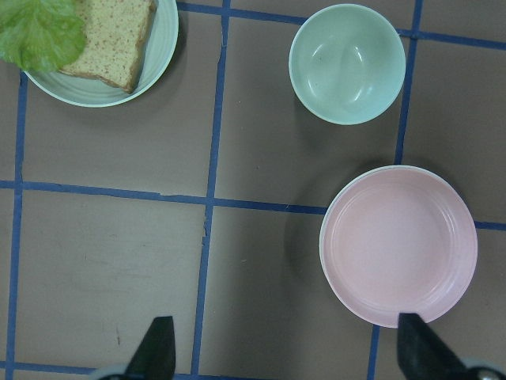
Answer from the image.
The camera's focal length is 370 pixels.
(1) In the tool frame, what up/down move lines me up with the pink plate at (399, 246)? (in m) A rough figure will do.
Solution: For the arm to point straight at the pink plate at (399, 246), its up/down shift in the end effector's frame is 0.05 m down.
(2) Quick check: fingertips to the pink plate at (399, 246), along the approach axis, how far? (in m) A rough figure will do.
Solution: In the pointing direction, the distance still to close between the jaws and the pink plate at (399, 246) is 0.33 m.
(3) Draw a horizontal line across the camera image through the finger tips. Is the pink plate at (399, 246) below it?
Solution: No.
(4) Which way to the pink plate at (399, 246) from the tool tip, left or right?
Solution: Relative to the end effector, the pink plate at (399, 246) falls on the right.
